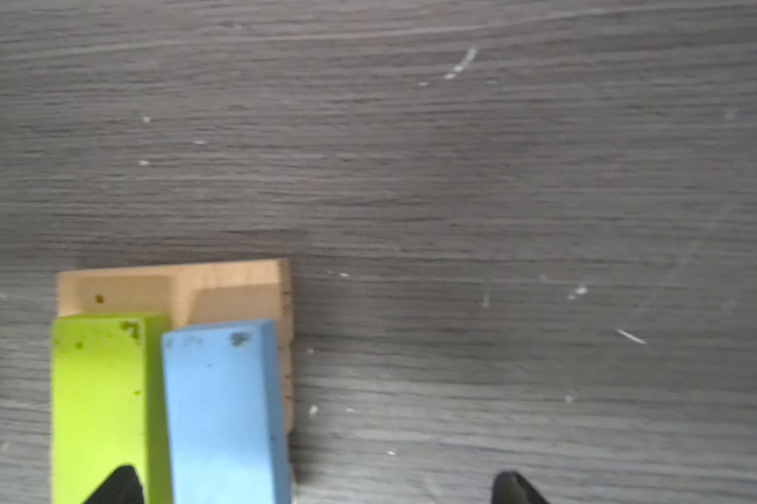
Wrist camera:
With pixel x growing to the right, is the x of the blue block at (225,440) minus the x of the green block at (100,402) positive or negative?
positive

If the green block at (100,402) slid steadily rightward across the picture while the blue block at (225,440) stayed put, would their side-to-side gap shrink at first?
yes

